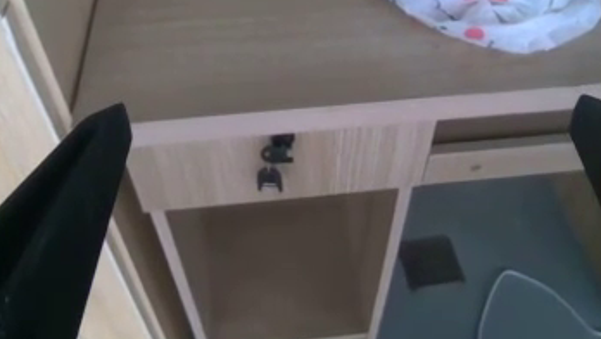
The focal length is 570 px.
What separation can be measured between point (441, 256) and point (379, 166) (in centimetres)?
67.4

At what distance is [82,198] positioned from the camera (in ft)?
0.35

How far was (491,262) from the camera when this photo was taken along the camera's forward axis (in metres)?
1.18

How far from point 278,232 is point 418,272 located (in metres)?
0.31

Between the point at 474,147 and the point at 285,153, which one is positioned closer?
the point at 285,153

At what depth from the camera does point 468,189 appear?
4.212 ft

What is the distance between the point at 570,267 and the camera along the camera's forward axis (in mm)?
1169

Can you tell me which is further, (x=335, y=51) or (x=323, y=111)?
(x=335, y=51)

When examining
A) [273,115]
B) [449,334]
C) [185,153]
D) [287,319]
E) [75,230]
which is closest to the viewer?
[75,230]

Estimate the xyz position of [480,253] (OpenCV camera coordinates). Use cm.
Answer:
(37.7, 17.7, 119.0)

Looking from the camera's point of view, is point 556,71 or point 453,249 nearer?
point 556,71

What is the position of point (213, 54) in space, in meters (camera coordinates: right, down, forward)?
(-0.080, -0.104, 0.519)

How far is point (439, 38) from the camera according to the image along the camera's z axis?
535 mm

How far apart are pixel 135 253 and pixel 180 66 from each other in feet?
0.84

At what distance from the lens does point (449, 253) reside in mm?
1191

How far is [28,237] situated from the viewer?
0.317 ft

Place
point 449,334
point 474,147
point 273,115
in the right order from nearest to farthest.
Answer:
point 273,115 < point 474,147 < point 449,334

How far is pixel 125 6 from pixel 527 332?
3.072 feet

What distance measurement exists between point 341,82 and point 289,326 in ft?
1.95

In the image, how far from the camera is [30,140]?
470 mm

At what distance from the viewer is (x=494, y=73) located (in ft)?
1.66

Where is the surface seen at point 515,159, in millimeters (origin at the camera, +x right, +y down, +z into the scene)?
(226, -9, 597)

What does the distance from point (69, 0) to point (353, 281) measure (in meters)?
0.70
